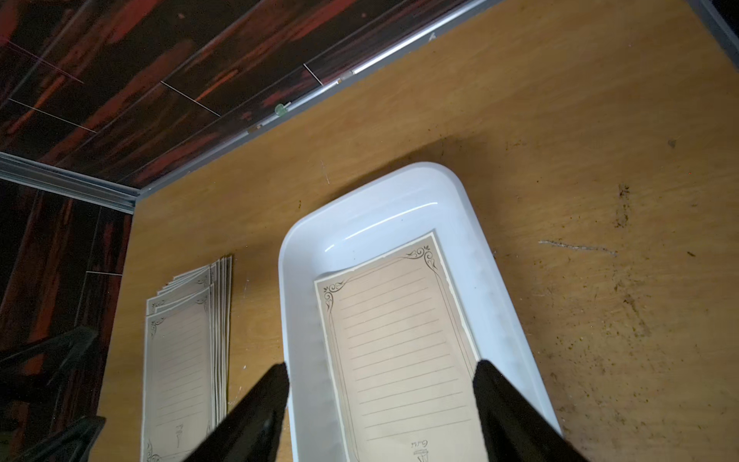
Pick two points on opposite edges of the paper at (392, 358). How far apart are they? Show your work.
Real size ≈ 18.4 cm
Edge pixels: (331, 370), (473, 344)
Size in the image = sqrt((473 - 331)^2 + (370 - 344)^2) = 144 px
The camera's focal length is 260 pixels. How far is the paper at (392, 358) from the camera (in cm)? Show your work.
Distance = focal length * real size / size in the image = 260 * 18.4 / 144 = 33.2 cm
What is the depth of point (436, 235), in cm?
32.5
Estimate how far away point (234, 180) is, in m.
0.54
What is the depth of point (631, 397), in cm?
22.3
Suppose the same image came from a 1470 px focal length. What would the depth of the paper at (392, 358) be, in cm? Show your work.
Distance = focal length * real size / size in the image = 1470 * 18.4 / 144 = 187.8 cm
